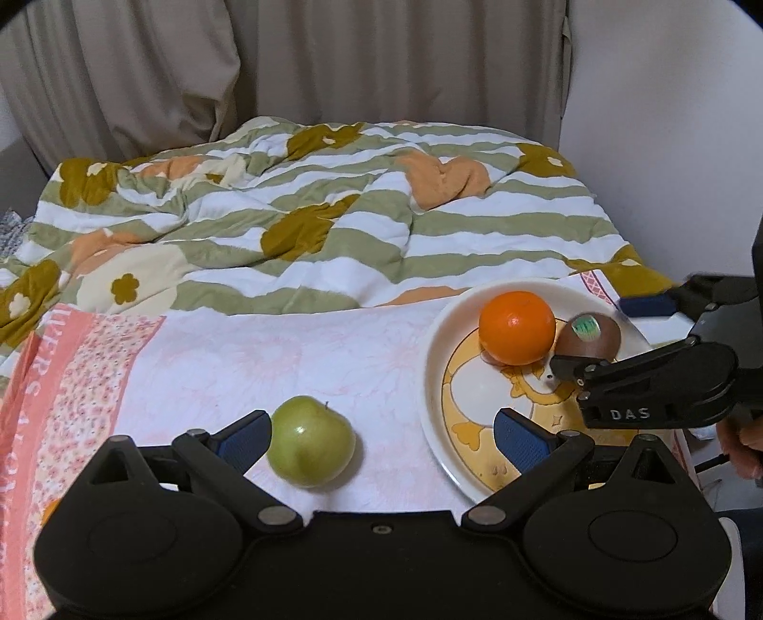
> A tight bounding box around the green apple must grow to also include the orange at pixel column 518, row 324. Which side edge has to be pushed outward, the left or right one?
right
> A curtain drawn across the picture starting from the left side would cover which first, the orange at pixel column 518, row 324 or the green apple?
the green apple
